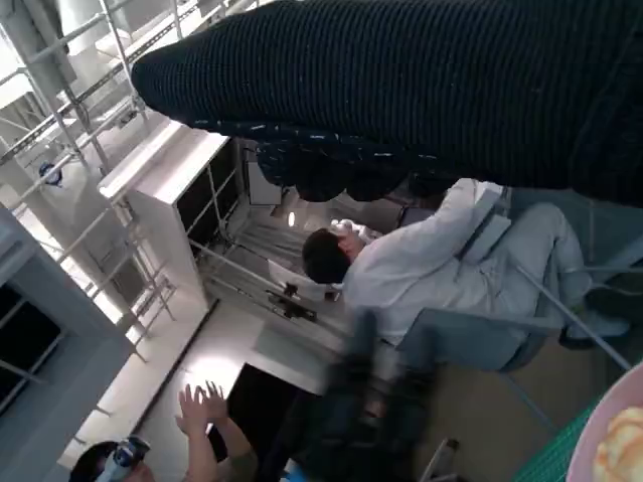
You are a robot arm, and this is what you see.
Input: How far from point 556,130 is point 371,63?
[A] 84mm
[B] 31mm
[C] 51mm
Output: B
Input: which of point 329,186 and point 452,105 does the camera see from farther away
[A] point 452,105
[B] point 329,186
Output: B
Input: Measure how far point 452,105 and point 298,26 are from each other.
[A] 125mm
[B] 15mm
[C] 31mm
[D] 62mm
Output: C
